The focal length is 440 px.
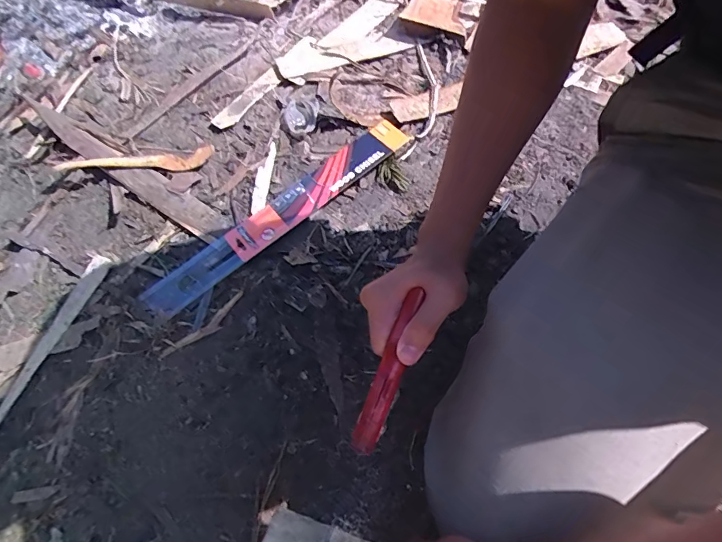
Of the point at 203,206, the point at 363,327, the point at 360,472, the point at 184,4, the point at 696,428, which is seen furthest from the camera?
the point at 184,4

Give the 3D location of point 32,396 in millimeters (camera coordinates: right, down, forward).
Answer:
(-466, 177, 630)

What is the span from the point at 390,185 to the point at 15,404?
0.64m

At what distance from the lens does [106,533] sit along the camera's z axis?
53.0cm

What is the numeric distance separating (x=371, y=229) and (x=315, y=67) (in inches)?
13.72

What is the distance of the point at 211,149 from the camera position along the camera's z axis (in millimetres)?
757

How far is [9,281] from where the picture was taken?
71.9 cm

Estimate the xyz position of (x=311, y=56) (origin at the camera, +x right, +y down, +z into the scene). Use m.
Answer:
(-0.092, -0.399, 0.828)

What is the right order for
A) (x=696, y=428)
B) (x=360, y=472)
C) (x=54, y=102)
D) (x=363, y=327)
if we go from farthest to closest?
(x=54, y=102)
(x=363, y=327)
(x=360, y=472)
(x=696, y=428)

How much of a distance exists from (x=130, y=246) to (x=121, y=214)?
5.4cm

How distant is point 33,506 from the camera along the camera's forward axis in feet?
1.84

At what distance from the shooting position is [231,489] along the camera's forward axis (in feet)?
1.77

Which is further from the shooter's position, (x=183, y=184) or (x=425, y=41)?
(x=425, y=41)

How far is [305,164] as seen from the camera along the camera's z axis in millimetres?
753

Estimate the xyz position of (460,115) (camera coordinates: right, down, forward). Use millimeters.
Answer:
(92, -143, 412)

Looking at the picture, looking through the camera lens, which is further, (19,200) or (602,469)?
(19,200)

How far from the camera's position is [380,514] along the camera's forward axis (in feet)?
1.68

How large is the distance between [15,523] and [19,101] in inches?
28.79

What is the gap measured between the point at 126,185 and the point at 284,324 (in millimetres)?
359

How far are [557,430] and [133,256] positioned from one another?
0.65 m

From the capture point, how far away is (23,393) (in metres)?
0.64

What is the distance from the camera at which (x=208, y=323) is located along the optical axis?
2.130 feet
